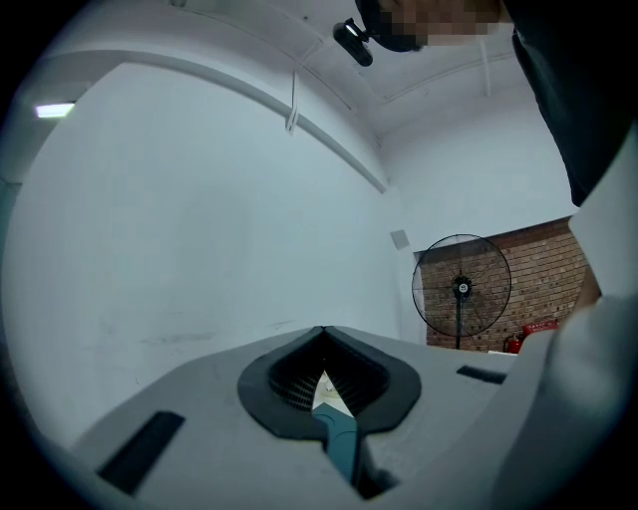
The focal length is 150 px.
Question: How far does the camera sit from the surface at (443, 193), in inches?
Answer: 49.6 in

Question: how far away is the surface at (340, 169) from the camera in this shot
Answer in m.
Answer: 0.991 m

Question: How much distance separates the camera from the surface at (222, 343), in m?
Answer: 0.354 m

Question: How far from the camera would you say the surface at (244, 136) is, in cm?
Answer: 49.8 cm

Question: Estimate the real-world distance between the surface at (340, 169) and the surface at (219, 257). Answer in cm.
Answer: 96.1 cm

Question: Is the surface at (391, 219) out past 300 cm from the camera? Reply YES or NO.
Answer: NO

